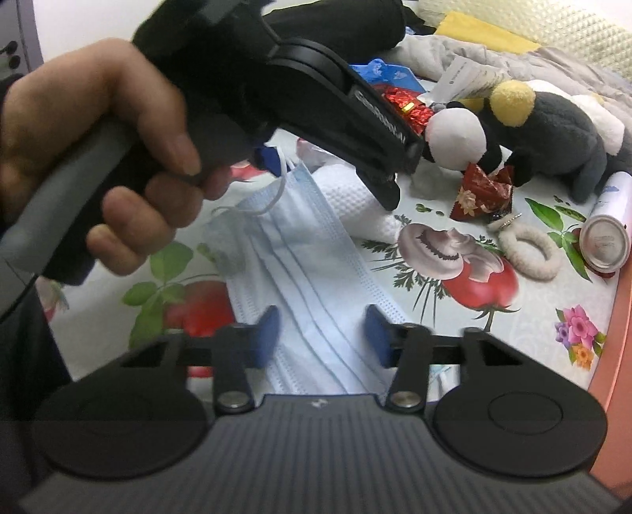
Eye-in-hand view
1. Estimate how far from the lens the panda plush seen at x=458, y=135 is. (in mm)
Depth: 220 millimeters.
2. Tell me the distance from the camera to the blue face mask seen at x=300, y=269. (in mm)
Depth: 171 millimeters.
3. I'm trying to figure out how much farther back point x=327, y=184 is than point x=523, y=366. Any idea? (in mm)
I'd say 148 millimeters.
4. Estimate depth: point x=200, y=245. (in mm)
Maybe 217 millimeters.
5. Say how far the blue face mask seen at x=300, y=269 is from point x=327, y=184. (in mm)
roughly 70 millimeters
